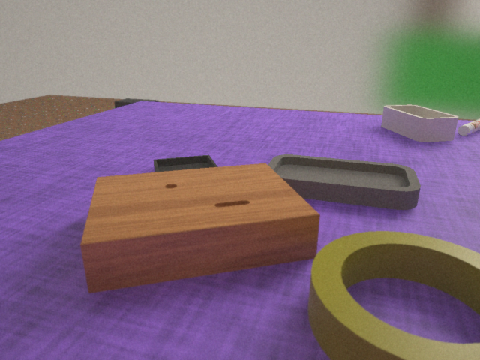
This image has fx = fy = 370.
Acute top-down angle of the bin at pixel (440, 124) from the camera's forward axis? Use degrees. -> 11°
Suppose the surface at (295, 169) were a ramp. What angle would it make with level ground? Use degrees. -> 0°
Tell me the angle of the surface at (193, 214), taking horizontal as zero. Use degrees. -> 0°
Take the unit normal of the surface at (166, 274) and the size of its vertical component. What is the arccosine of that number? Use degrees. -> 90°
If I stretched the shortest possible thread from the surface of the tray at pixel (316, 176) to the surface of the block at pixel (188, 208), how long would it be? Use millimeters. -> 9 mm
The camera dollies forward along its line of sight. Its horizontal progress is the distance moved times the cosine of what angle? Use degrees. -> 21°
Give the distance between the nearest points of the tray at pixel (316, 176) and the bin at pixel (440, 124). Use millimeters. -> 176 mm
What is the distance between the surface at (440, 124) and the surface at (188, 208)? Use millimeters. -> 422 mm
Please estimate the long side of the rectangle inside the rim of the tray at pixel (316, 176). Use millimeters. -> 121 mm
